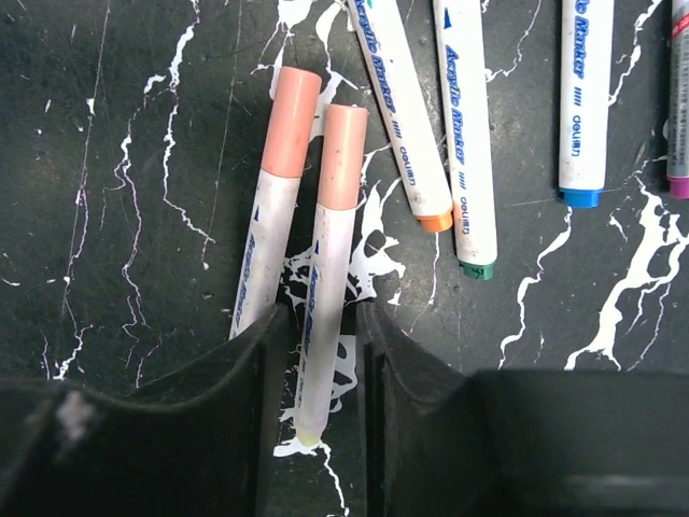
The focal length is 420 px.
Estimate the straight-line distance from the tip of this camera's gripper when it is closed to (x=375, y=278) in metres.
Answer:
0.022

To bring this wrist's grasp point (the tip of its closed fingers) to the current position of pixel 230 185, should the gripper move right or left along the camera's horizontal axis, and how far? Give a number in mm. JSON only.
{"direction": "left", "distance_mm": 29}

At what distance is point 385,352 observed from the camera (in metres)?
0.094

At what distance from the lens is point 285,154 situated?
0.405 feet

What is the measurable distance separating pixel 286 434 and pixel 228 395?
113 millimetres

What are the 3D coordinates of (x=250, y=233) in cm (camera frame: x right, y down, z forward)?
(-3.0, -0.9, 13.4)

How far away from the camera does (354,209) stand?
13.3 cm

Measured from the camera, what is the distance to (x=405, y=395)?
2.49 inches

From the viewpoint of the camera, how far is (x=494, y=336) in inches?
6.32

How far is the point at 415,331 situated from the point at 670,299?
0.098 meters

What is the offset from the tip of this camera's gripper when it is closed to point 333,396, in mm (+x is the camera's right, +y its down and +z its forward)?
(3, 36, 16)

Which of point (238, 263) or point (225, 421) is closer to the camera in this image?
point (225, 421)

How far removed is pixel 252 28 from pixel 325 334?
97 mm

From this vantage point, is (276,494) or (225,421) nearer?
(225,421)

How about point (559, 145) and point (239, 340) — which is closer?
point (239, 340)

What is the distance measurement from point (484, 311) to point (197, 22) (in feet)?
0.436

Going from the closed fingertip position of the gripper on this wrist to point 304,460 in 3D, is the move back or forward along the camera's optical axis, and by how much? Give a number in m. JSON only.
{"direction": "forward", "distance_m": 0.027}

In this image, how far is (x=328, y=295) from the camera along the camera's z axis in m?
0.139

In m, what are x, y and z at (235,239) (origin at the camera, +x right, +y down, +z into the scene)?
(-0.037, -0.008, 0.142)

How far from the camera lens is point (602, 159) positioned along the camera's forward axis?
129mm

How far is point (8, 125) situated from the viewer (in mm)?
126

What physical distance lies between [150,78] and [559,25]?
122mm

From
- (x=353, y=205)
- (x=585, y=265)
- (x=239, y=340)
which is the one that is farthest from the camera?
(x=585, y=265)

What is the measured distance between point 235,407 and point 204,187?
8.8cm

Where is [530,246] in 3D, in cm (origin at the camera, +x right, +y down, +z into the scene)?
(6.5, -0.6, 14.8)

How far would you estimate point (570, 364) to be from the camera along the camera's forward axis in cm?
16.7

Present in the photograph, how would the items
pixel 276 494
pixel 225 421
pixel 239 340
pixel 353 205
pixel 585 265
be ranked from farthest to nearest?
pixel 276 494
pixel 585 265
pixel 353 205
pixel 239 340
pixel 225 421
